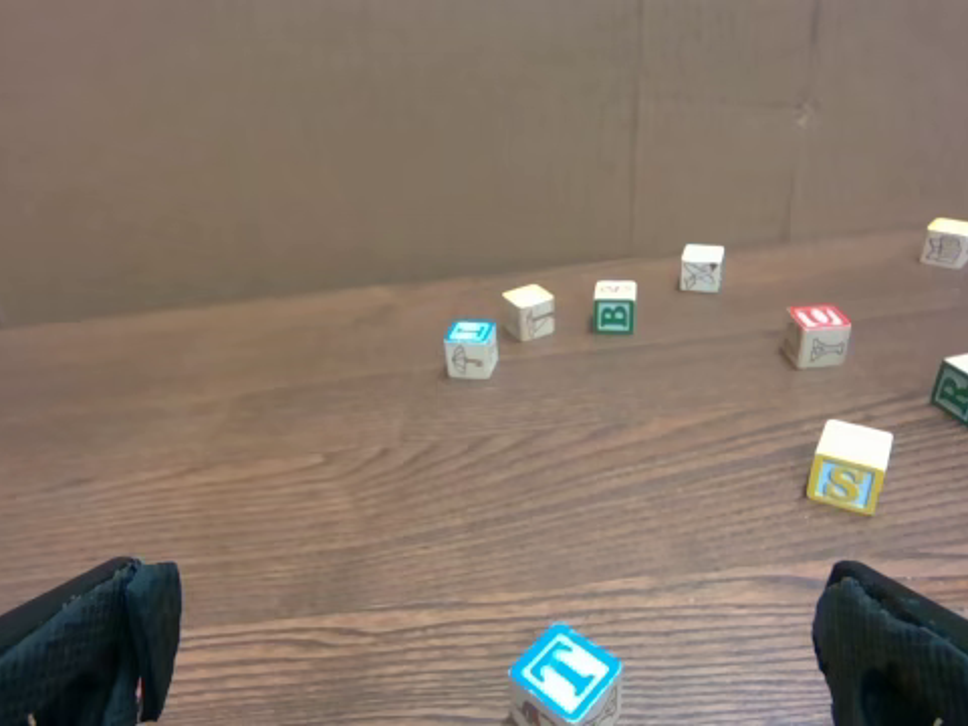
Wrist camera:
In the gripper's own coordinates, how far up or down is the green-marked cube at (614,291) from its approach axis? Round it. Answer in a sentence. The up/down offset of the green-marked cube at (614,291) from the tool axis, in the gripper's own frame, is 10 cm down.
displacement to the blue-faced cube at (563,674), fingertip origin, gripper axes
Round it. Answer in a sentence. That's 3 cm to the right, 13 cm down and 9 cm forward.
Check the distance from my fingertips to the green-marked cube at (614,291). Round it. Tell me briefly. Approximately 42 cm.
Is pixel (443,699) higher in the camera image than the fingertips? No.
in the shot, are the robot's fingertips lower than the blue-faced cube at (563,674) No.
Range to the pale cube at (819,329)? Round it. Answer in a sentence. I'd estimate 42 cm.
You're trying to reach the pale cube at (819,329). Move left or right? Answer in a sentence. I'm going with right.
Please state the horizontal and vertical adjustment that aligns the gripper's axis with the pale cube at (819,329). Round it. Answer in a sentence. Aligning the claw with the pale cube at (819,329) in gripper coordinates takes 22 cm to the right and 9 cm down.
